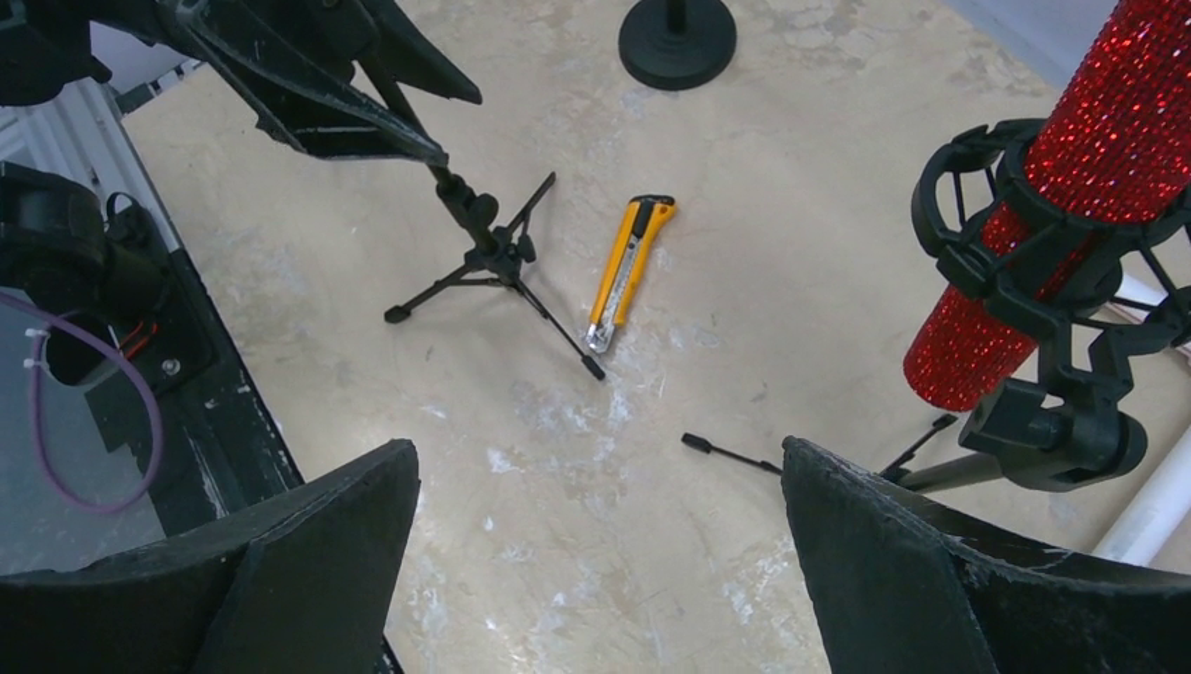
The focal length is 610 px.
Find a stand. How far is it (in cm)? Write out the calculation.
Location: (676, 31)
Endpoints: (620, 45), (735, 45)
Size in the image = 735 - 620 = 115 px
True size ≈ 10.5 cm
Distance = focal length × true size / size in the image = 610 × 10.5 / 115 = 55.7 cm
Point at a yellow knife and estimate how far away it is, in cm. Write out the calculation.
Location: (650, 209)
Endpoints: (588, 344), (658, 195)
Size in the image = √((658 - 588)² + (344 - 195)²) = 165 px
True size ≈ 13.8 cm
Distance = focal length × true size / size in the image = 610 × 13.8 / 165 = 51.0 cm
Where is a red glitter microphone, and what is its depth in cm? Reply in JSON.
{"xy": [1110, 150], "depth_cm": 16.2}
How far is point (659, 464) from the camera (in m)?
0.461
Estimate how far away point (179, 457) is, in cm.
50.5
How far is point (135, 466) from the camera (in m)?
0.506
